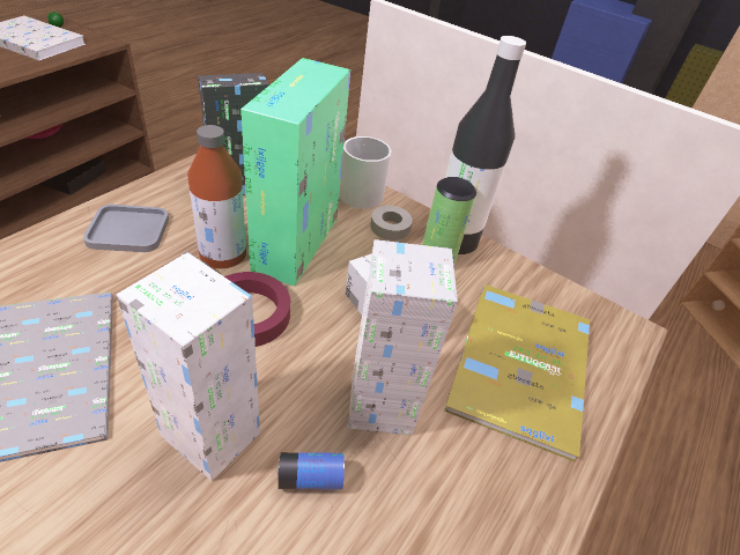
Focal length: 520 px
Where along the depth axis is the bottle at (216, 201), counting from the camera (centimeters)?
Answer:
Estimated at 62.6 centimeters.
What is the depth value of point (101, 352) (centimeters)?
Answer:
Looks like 57.2 centimeters.
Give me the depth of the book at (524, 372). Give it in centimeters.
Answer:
That's 61.9 centimeters.
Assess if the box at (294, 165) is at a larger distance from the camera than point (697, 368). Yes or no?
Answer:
No.
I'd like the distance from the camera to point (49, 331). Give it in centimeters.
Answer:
About 58.4 centimeters.
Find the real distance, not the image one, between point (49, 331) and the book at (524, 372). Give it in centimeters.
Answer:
About 55.2 centimeters, straight-line.
